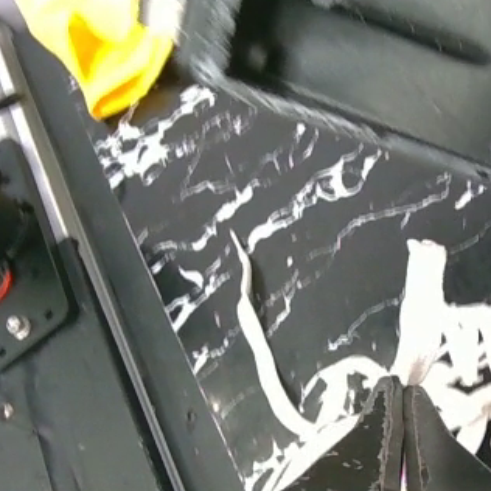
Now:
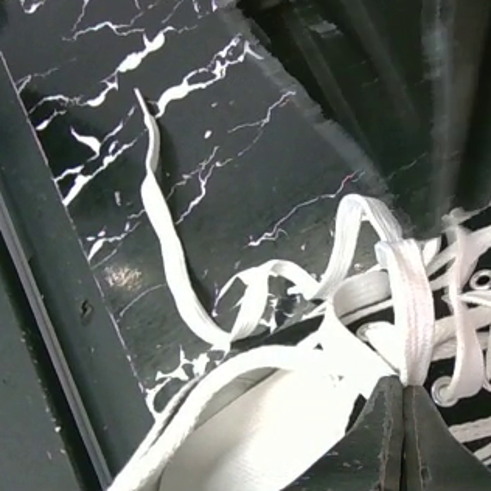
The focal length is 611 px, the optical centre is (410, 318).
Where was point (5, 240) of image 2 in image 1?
[125, 363]
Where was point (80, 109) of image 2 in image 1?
[186, 254]
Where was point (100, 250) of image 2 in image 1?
[204, 365]
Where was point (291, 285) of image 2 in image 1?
[365, 378]
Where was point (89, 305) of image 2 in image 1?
[193, 413]
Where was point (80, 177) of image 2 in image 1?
[186, 306]
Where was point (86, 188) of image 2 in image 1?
[192, 315]
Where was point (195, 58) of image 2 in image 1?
[277, 203]
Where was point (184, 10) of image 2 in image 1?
[267, 169]
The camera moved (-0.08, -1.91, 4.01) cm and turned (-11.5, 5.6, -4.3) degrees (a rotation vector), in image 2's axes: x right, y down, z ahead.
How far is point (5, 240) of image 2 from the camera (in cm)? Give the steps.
Same point in image 1: (125, 363)
Lens distortion: too large to triangulate
Estimated depth ≈ 31.0 cm
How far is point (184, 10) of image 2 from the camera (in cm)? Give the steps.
Same point in image 1: (267, 169)
Lens distortion: too large to triangulate
Estimated depth ≈ 30.6 cm
